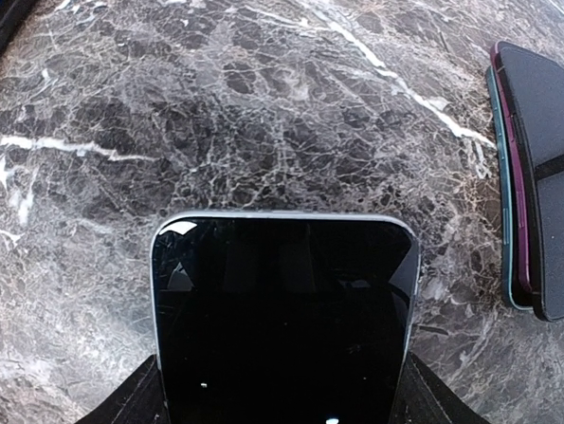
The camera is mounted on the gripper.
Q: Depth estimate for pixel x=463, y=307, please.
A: Approximately 13.4 centimeters.
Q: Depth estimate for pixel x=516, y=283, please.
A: Approximately 13.2 centimeters.
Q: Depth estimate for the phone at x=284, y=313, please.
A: Approximately 7.9 centimeters.
